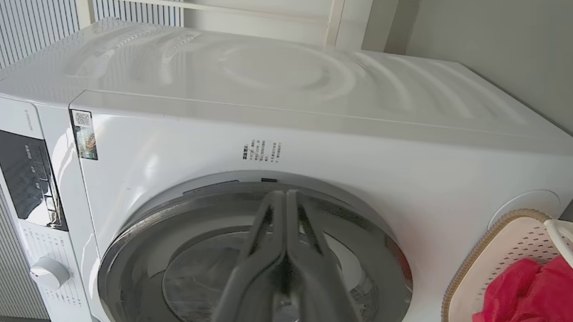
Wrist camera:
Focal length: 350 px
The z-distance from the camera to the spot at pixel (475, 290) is 20.9 inches.
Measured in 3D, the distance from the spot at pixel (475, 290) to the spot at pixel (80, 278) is 24.3 inches.
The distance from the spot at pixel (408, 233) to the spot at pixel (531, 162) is 7.2 inches.
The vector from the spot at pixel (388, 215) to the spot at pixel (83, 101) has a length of 16.8 inches.
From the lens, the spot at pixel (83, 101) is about 16.8 inches away.
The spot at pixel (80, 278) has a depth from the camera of 21.2 inches.
